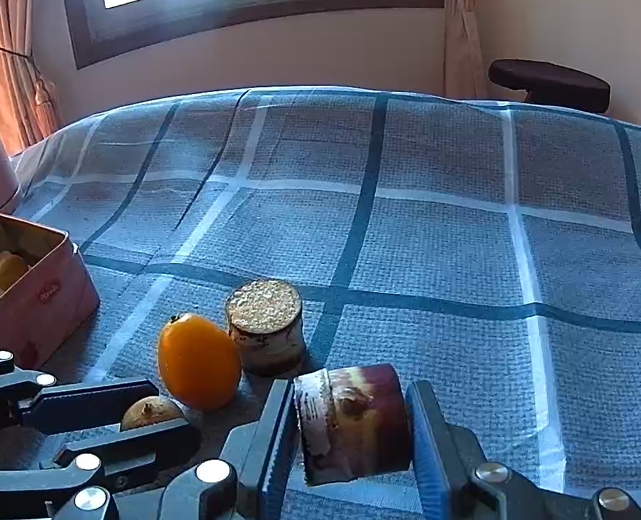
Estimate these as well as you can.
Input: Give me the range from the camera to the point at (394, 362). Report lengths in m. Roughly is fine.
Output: ~0.18 metres
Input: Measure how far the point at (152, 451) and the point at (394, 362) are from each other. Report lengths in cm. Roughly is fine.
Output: ~11 centimetres
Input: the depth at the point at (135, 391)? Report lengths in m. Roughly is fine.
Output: ~0.15 metres
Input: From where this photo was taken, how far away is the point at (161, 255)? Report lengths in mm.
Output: ~260 millimetres
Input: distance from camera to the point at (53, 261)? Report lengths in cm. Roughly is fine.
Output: ~19 centimetres
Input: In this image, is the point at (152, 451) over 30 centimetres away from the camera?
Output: No
